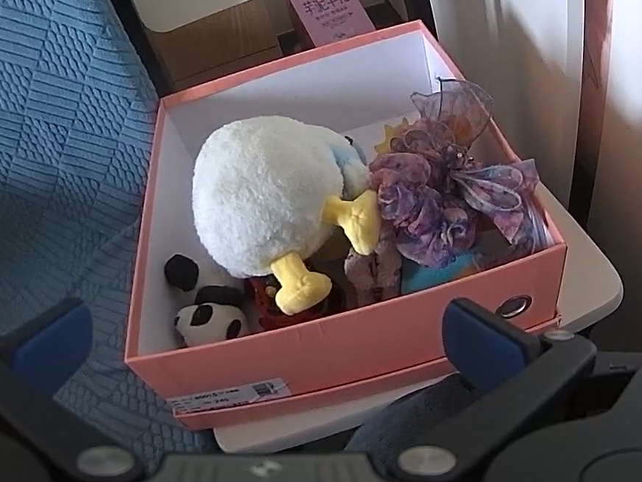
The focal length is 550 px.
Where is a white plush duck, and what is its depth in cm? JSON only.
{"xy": [273, 180], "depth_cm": 33.1}
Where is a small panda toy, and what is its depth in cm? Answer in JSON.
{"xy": [204, 323], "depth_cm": 42.0}
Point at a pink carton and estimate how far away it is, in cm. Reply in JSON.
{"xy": [355, 87], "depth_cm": 59.3}
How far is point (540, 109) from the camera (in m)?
0.557
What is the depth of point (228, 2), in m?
0.567
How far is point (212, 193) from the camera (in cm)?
34.3
